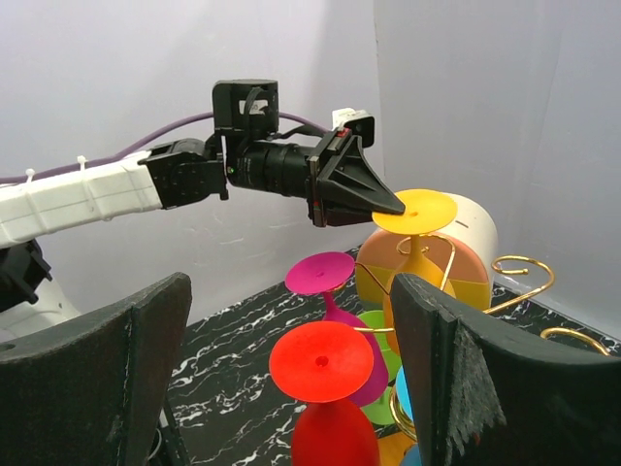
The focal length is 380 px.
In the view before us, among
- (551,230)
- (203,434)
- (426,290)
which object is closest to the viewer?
(426,290)

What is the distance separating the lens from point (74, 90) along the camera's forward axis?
648 mm

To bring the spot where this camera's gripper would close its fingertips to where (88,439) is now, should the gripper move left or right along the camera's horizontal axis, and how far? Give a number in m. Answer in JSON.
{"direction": "left", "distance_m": 0.039}

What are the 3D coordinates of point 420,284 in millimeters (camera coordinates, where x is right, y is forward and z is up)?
(35, 123, -16)

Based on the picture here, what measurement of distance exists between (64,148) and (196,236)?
0.30m

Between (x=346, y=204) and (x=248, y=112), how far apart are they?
138 mm

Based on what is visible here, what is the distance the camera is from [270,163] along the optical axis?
405 mm

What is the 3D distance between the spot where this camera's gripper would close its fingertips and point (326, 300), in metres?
0.24

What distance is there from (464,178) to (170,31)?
0.68m

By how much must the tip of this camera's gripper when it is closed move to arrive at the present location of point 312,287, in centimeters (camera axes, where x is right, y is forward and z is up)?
(1.0, 22.7, -3.3)

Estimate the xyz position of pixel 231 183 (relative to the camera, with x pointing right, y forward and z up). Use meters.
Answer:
(-0.091, 0.437, 0.061)

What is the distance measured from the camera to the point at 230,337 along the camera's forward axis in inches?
32.25

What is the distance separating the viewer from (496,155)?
783mm

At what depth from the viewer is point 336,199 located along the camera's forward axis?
36.6 centimetres

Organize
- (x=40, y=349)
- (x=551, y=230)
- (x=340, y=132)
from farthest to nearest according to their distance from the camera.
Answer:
(x=551, y=230)
(x=340, y=132)
(x=40, y=349)

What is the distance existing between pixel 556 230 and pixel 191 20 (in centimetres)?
79.8

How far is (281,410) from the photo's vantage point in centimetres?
63.9

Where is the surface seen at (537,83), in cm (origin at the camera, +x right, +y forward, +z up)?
(40.0, 66.8, 27.2)

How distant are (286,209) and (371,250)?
0.35 metres

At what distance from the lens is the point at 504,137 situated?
2.470ft

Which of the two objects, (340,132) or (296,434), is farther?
(340,132)

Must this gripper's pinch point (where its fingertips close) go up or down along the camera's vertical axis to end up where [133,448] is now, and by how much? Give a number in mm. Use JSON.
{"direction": "down", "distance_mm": 39}

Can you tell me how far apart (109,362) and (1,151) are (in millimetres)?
733

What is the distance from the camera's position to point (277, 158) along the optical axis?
403 millimetres

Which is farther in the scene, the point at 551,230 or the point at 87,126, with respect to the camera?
the point at 551,230

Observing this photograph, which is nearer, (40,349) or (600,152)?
(40,349)

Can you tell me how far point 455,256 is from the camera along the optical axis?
0.58 m
